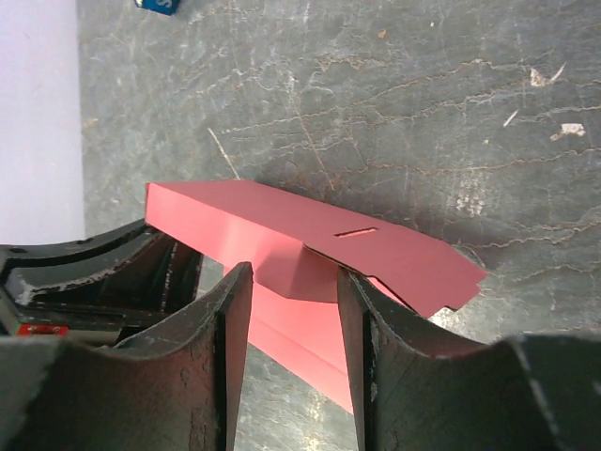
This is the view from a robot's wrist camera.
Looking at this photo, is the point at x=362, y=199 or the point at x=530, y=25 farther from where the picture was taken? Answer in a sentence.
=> Given the point at x=362, y=199 and the point at x=530, y=25, the farther one from the lens is the point at x=362, y=199.
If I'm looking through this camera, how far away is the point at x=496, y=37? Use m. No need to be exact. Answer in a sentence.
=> The distance from the camera to the point at x=496, y=37 is 0.16 meters.
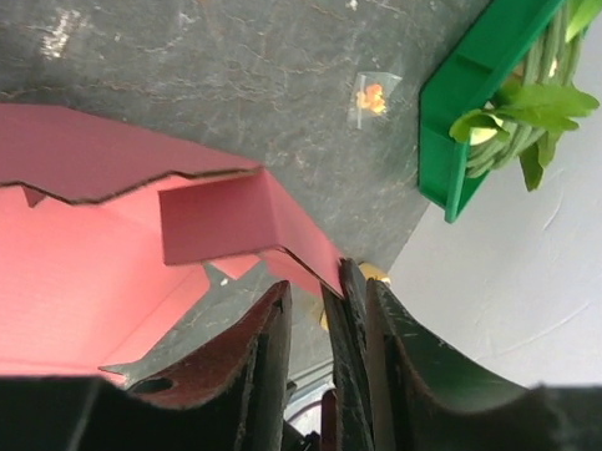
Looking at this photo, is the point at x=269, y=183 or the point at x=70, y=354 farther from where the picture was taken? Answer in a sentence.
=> Given the point at x=269, y=183 and the point at x=70, y=354, the farther one from the lens is the point at x=70, y=354.
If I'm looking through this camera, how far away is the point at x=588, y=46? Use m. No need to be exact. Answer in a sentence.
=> The distance from the camera to the point at x=588, y=46 is 0.72 meters.
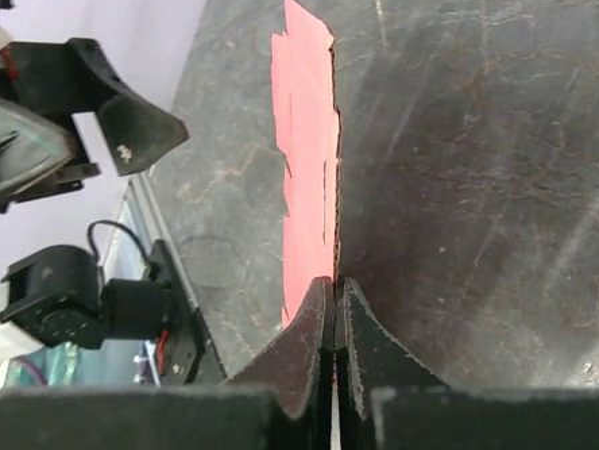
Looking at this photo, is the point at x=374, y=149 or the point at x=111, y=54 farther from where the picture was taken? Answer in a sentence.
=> Given the point at x=374, y=149 and the point at x=111, y=54, the farther one from the lens is the point at x=111, y=54.
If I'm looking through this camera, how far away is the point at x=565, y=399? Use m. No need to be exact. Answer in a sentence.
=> The distance from the camera to the point at x=565, y=399 is 0.03 meters.
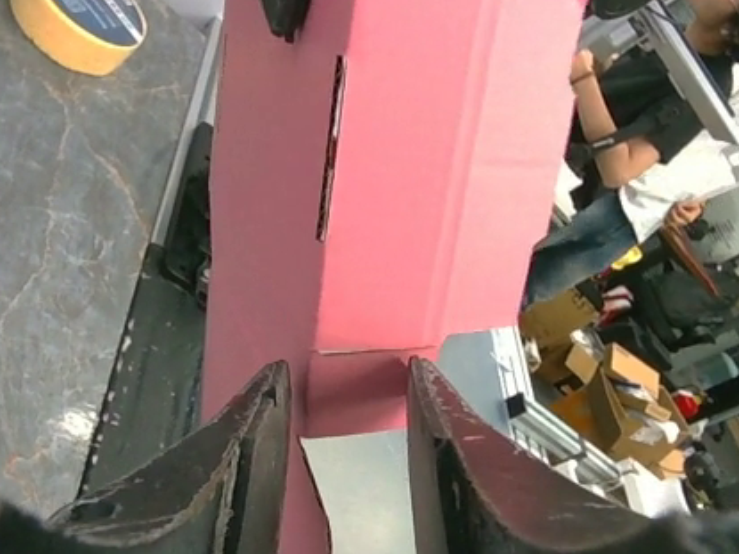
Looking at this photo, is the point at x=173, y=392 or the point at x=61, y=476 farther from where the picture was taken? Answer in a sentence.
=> Given the point at x=173, y=392 and the point at x=61, y=476, the farther one from the lens is the point at x=173, y=392.
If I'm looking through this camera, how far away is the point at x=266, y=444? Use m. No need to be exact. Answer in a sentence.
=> The distance from the camera to the point at x=266, y=444 is 0.11 meters.
